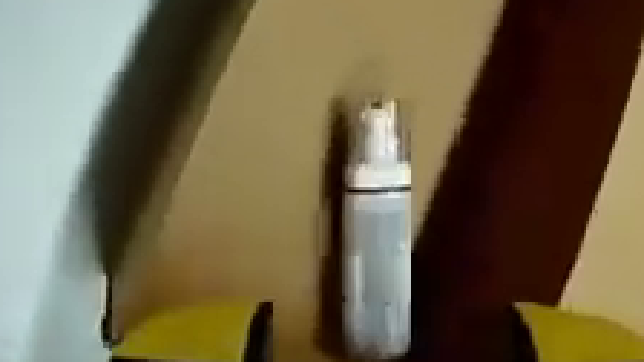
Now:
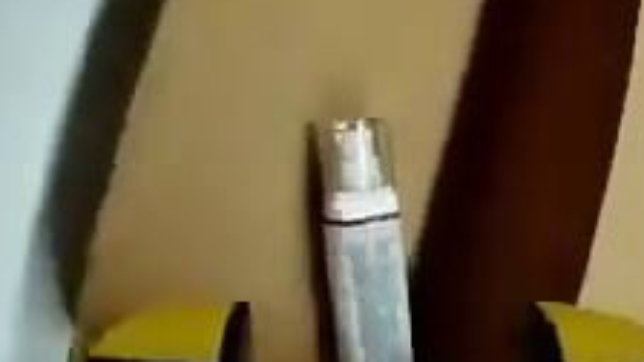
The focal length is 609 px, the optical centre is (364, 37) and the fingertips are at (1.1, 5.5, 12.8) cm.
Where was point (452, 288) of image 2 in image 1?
[452, 264]
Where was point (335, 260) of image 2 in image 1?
[349, 225]
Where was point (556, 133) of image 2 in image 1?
[558, 136]
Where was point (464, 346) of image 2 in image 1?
[460, 315]
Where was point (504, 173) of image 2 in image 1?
[506, 167]
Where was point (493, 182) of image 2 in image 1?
[495, 174]
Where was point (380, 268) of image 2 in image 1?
[390, 238]
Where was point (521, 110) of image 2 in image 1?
[527, 112]
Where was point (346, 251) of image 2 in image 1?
[360, 218]
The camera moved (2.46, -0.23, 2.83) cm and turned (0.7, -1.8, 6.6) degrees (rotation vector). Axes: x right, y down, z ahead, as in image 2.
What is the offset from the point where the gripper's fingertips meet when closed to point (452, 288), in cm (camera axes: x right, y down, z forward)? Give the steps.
Match in image 1: (452, 264)
Lens distortion: large, but it has little effect on this depth
Corrected for the turn = (452, 264) rotated by (-0.7, 1.8, -6.6) degrees = (498, 261)
Parallax in x = 498 - 452 = 46 px
Pixels from centre = 498 - 364 = 134 px
Depth = (focal length · move right - pixels from centre · move ahead) / parallax = (609 · 2.46 - 134 · 2.83) / 46 = (1498.14 - 379.22) / 46 = 1118.92 / 46 = 24.3 cm
Right of the camera ≈ 3.8 cm
Down from the camera ≈ 10.8 cm
Offset = (right, down, depth) - fingertips = (3.8, 10.8, 24.3) - (1.1, 5.5, 12.8) = (2.7, 5.3, 11.5) cm
Between the fingers? no
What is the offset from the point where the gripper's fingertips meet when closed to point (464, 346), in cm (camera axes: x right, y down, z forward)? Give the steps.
Match in image 1: (460, 315)
Lens distortion: large, but it has little effect on this depth
Corrected for the turn = (460, 315) rotated by (-0.7, 1.8, -6.6) degrees = (512, 312)
Parallax in x = 512 - 464 = 48 px
Pixels from centre = 512 - 364 = 148 px
Depth = (focal length · move right - pixels from centre · move ahead) / parallax = (609 · 2.46 - 148 · 2.83) / 48 = (1498.14 - 418.84) / 48 = 1079.3 / 48 = 22.5 cm
Right of the camera ≈ 4.1 cm
Down from the camera ≈ 12.7 cm
Offset = (right, down, depth) - fingertips = (4.1, 12.7, 22.5) - (1.1, 5.5, 12.8) = (3.0, 7.2, 9.7) cm
Between the fingers? no
